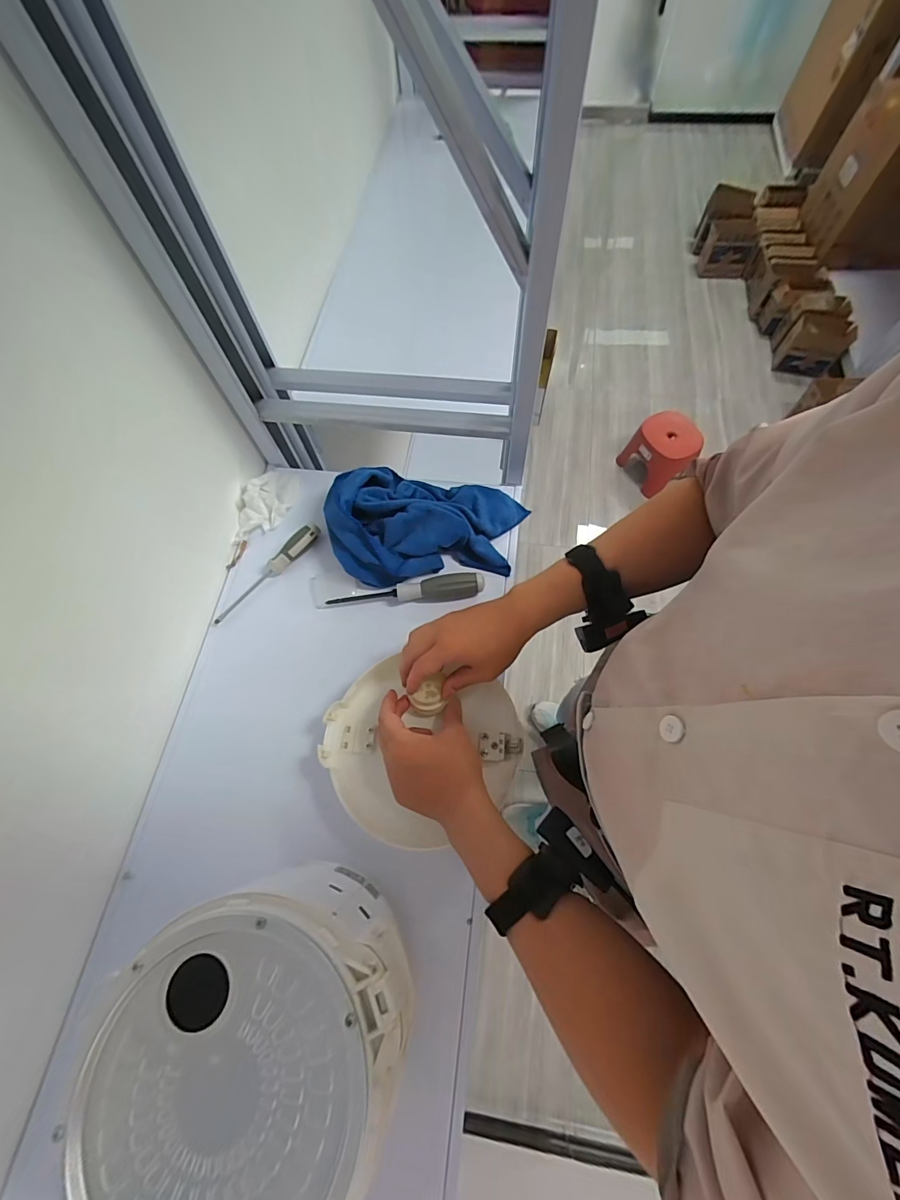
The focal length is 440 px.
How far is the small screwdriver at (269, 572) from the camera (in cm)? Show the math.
Opposite edges: (215, 626), (316, 526)
Physical size across the line of sight ≈ 19.9 cm
Size in the image = √((316 - 215)² + (626 - 526)²) = 142 px
Distance from the camera = focal length × physical size / size in the image = 440 × 19.9 / 142 = 61.7 cm
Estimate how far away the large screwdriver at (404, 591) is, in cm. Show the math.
Opposite edges: (323, 601), (483, 588)
Physical size across the line of sight ≈ 21.7 cm
Size in the image = √((483 - 323)² + (601 - 588)²) = 161 px
Distance from the camera = focal length × physical size / size in the image = 440 × 21.7 / 161 = 59.3 cm
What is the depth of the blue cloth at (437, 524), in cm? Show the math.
Opposite edges: (333, 479), (528, 515)
Physical size across the line of sight ≈ 27.4 cm
Size in the image = √((528 - 333)² + (515 - 479)²) = 198 px
Distance from the camera = focal length × physical size / size in the image = 440 × 27.4 / 198 = 60.9 cm
